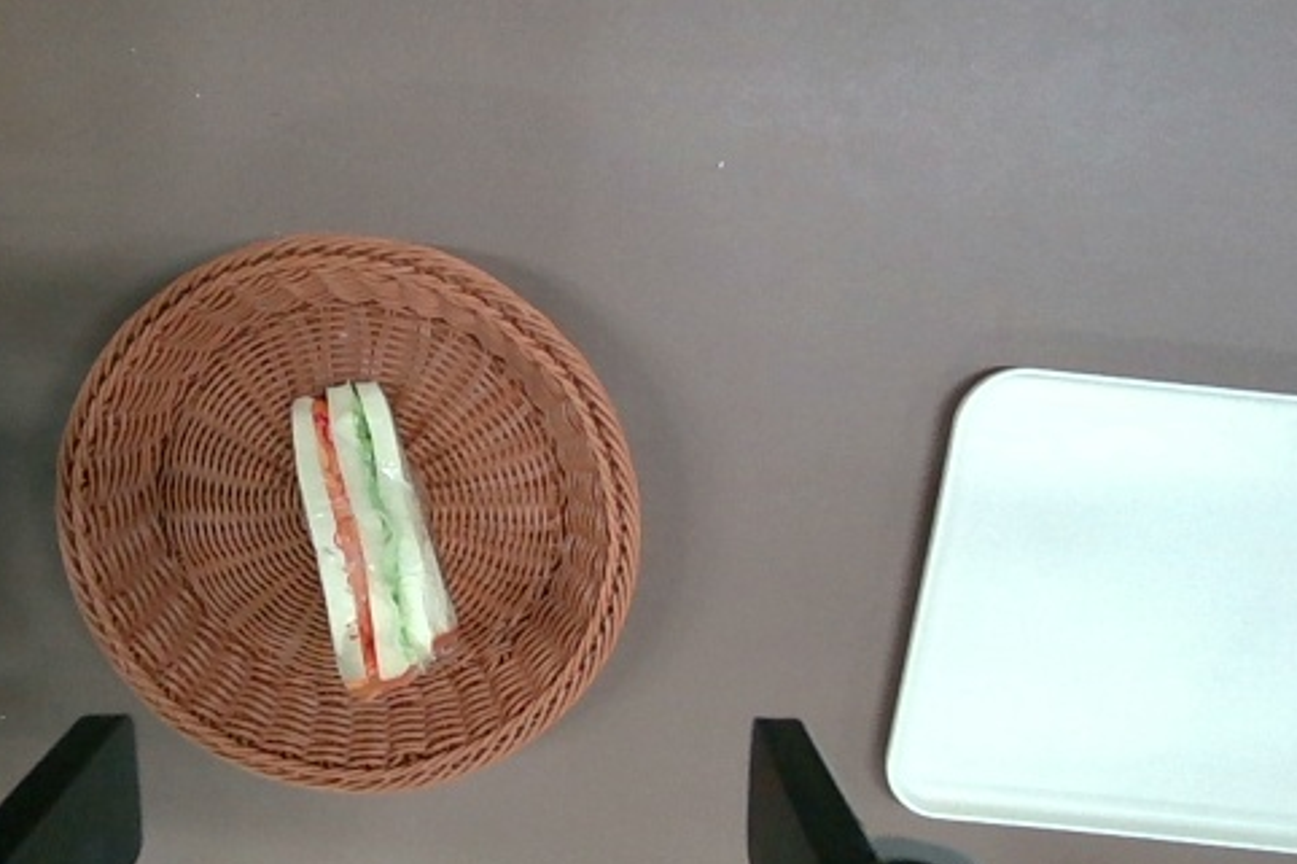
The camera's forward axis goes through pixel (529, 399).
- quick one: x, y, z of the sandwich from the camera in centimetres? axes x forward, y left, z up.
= 47.1, 6.3, -9.1
